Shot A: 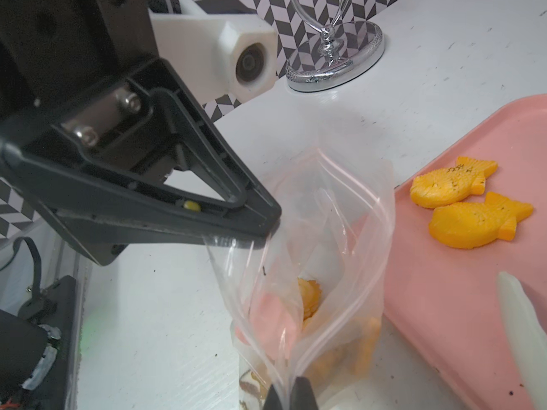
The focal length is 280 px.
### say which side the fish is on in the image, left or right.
right

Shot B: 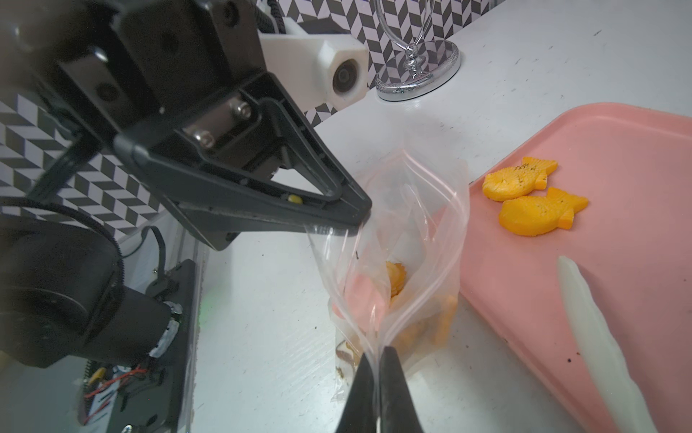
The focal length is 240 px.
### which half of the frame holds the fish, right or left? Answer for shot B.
right

